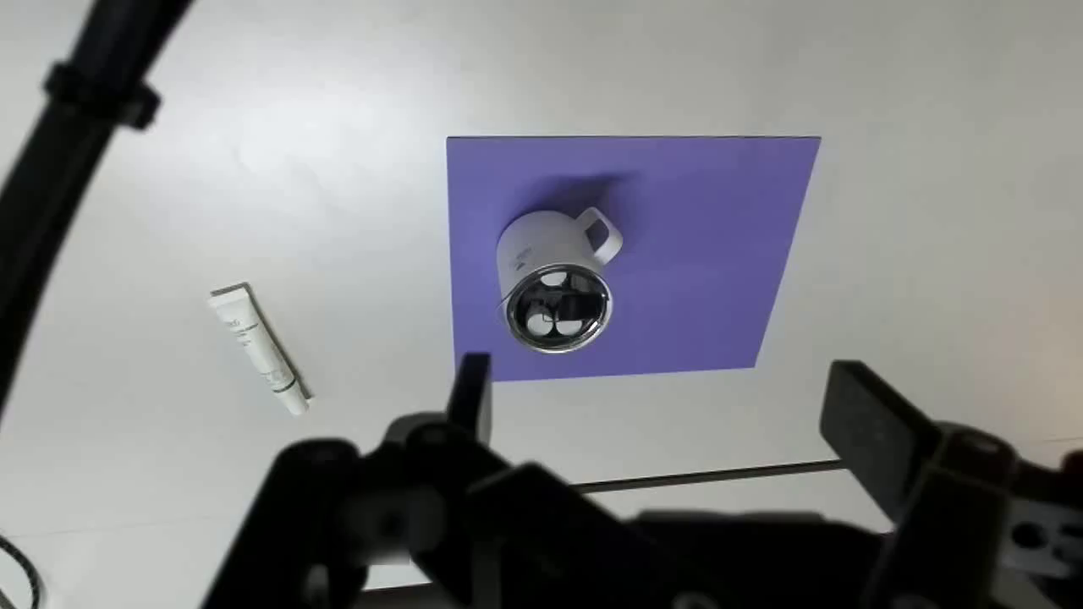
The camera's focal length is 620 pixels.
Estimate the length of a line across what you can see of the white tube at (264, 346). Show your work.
Actual span ≈ 13.9 cm
Edge pixels: (224, 291), (307, 405)
Span in the image = √((307 - 224)² + (405 - 291)²) = 141 px
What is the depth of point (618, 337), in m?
0.639
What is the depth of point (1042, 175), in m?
0.604
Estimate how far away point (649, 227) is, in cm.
57.0
